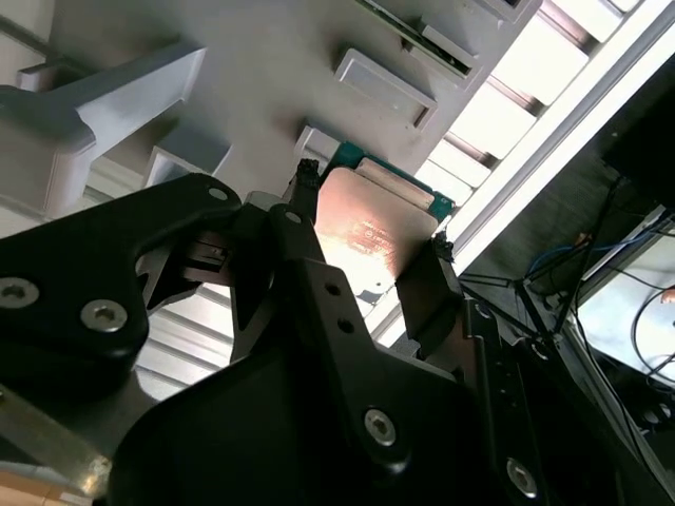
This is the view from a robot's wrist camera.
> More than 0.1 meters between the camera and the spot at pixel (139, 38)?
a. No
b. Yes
b
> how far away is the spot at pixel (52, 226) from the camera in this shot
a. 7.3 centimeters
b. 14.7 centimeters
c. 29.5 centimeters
a
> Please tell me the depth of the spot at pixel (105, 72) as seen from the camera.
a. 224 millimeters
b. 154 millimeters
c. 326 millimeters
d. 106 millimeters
b
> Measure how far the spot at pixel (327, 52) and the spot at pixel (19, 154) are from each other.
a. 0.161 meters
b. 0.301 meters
a
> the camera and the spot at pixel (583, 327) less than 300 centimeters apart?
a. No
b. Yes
b
